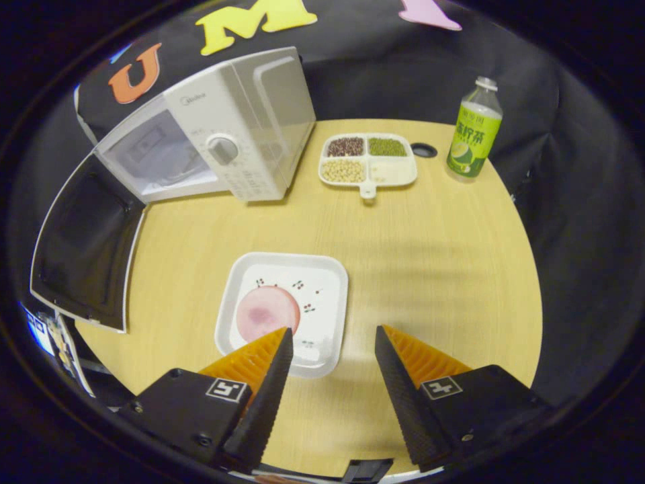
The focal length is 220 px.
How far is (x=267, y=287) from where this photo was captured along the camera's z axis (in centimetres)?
24.7

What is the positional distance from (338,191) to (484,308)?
0.279 m

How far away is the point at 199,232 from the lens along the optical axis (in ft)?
1.112

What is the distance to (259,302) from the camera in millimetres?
239

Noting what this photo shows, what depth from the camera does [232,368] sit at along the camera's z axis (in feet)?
0.282

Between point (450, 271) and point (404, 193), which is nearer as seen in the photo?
point (450, 271)

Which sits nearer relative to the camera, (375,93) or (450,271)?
(450,271)

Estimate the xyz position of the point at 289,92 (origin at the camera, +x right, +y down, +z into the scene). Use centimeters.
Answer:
(-5.8, -29.8, 28.8)

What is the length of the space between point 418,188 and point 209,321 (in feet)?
1.238

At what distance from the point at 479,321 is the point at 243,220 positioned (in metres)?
0.372

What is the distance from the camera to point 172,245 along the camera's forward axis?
337 mm

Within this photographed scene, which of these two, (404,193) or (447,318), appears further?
(404,193)

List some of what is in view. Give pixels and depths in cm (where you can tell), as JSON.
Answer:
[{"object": "white square plate", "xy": [310, 296], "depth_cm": 24.4}, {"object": "dark-windowed door", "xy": [84, 251]}, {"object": "microwave", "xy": [229, 127], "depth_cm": 19.0}, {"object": "round pink food", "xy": [267, 312], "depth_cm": 23.2}, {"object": "green bottle", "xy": [474, 127], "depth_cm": 19.2}]

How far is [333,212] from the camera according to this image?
0.303 metres

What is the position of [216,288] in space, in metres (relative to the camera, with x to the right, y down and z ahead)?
(-0.152, 0.074, 0.274)

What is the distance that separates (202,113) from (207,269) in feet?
0.805

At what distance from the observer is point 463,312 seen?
0.657 ft

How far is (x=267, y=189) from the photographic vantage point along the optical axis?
0.295 meters
